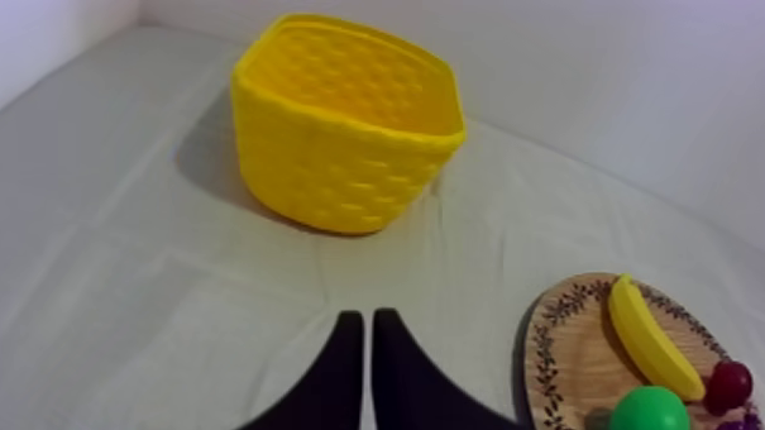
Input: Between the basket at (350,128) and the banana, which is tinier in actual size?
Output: The banana
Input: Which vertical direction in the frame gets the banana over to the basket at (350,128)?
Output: Up
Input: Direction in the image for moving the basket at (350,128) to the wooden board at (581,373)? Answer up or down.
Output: Down
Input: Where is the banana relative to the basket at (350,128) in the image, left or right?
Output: Right
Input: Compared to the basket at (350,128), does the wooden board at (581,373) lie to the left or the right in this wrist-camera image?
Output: Right
